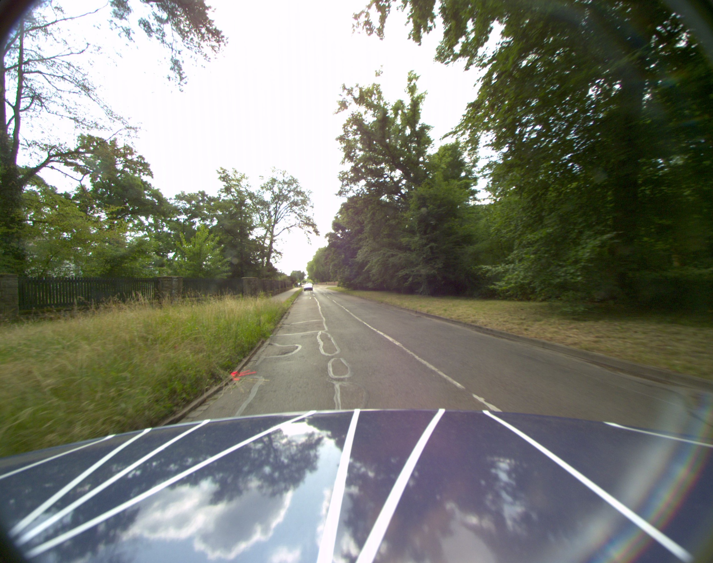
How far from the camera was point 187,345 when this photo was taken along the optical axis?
5.01 meters

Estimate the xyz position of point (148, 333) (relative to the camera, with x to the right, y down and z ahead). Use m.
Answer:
(-4.14, 0.97, 4.95)

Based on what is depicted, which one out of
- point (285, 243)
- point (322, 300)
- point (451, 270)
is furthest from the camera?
point (285, 243)

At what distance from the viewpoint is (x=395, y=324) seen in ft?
32.8

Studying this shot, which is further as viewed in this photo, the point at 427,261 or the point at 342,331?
the point at 427,261

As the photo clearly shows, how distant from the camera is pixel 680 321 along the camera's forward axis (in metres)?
7.24

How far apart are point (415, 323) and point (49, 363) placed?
9.71 meters

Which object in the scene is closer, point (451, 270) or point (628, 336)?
point (628, 336)

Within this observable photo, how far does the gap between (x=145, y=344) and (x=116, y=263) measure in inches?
543

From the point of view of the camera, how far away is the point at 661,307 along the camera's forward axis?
9.14 meters

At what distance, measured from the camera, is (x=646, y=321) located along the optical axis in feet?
25.0

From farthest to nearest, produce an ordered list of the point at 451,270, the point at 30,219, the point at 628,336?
the point at 451,270, the point at 30,219, the point at 628,336

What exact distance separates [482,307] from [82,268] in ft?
69.6

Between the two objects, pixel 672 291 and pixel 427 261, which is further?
pixel 427 261

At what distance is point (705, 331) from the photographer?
5.93 metres

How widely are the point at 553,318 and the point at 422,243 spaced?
31.9 ft

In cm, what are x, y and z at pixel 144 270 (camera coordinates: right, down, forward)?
(-1397, -88, 1637)

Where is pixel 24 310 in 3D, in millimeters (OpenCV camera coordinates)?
(-13188, 1048, 9892)

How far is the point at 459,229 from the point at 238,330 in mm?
17363

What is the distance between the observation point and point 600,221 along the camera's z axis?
778 cm

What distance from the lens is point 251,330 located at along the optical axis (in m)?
6.87

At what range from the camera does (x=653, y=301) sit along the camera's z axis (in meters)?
9.13

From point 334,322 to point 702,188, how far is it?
13.8m
